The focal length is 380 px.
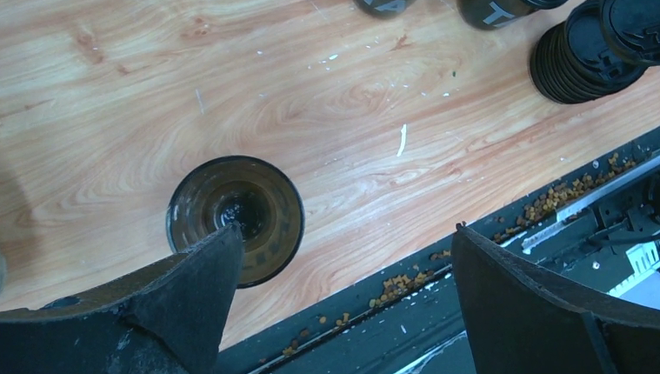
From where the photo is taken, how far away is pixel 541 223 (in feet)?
1.365

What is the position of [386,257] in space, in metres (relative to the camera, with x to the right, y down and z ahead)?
(0.057, 0.070, 0.373)

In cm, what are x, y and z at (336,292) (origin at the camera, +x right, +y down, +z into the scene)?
(0.6, 10.2, 36.1)

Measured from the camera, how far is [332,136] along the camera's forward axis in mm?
366

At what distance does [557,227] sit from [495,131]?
0.452ft

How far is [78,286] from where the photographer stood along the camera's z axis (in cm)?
31.5

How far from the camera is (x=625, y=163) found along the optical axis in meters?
0.467

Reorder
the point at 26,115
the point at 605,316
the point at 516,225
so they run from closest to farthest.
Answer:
1. the point at 605,316
2. the point at 26,115
3. the point at 516,225

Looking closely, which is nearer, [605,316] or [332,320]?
[605,316]

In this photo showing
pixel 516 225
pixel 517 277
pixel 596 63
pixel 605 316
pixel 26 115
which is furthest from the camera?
pixel 516 225

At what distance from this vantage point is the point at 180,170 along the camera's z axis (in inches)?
13.18

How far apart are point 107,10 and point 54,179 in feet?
0.486

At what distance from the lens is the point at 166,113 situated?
33.4cm

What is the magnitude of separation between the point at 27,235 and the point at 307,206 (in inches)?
8.89

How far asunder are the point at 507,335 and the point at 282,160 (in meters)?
0.282

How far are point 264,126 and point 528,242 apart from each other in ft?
1.029

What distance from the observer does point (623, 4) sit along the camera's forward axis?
301 mm

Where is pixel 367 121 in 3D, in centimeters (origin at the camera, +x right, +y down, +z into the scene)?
(3.8, -6.5, 37.4)

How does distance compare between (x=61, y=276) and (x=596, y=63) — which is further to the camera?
(x=596, y=63)

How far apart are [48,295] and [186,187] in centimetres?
17.5

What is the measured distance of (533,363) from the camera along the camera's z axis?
0.081 meters

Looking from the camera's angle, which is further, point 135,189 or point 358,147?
point 358,147

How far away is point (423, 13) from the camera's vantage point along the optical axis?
391 mm
